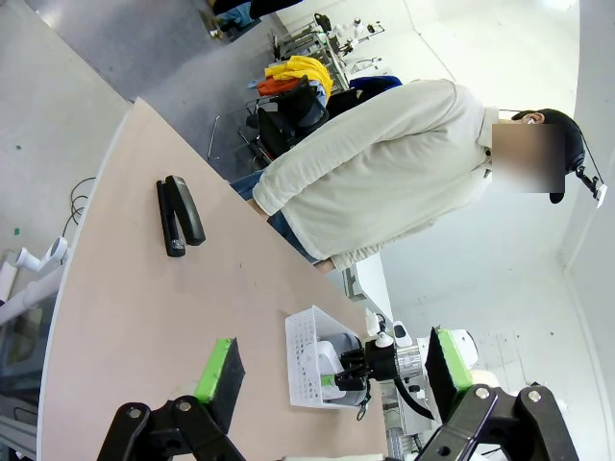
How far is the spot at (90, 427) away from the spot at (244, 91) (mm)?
3236 mm

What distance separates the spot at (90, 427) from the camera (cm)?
27.6 cm

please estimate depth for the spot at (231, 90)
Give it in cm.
281.9 cm

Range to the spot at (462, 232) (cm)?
280.4 cm

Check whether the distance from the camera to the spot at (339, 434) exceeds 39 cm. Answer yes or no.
Yes

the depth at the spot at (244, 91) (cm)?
308.2 cm

